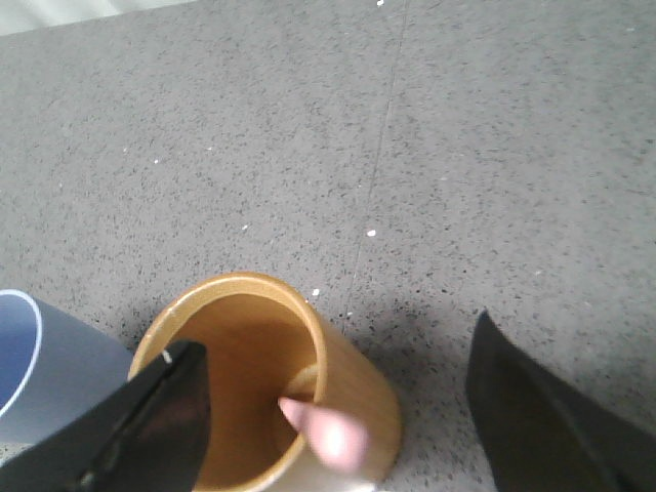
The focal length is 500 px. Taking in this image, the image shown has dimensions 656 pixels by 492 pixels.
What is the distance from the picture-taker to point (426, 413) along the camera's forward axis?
0.909 feet

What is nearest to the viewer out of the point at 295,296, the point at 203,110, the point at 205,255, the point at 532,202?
the point at 295,296

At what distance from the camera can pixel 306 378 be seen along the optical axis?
0.30m

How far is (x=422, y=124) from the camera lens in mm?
370

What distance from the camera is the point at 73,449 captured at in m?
0.07

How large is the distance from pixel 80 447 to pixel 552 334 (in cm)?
25.7

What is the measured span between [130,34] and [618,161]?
503mm

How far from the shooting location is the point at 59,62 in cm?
59.1

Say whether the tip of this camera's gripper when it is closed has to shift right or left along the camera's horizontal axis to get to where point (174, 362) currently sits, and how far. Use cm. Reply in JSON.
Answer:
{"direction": "left", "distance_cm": 3.2}

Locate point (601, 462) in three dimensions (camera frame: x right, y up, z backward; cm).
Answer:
(3.5, -2.9, -6.5)

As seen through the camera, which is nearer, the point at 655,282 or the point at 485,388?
the point at 485,388

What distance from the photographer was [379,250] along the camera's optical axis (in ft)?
1.10

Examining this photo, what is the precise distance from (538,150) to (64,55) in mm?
538

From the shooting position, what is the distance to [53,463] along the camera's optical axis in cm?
6.8

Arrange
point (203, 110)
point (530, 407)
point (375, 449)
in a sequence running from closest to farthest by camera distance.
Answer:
1. point (530, 407)
2. point (375, 449)
3. point (203, 110)

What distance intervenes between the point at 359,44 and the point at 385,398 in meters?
0.30

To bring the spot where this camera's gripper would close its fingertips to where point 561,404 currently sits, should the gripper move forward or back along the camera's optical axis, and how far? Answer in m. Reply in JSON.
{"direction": "back", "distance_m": 0.036}

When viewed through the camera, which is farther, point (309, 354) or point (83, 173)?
point (83, 173)

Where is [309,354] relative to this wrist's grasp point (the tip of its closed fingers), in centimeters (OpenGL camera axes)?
(-1.2, -3.6, -17.1)

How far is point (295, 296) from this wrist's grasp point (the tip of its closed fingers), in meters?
0.07

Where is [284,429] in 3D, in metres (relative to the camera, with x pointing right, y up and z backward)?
(-0.023, -0.111, -0.288)

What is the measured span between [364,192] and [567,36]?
0.595ft

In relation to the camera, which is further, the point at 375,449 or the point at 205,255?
the point at 205,255

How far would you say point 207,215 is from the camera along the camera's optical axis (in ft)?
1.32

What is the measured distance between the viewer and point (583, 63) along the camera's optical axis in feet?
1.14

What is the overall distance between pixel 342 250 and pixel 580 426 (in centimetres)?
27.1

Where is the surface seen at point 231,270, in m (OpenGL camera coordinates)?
(-0.068, -0.026, -0.368)
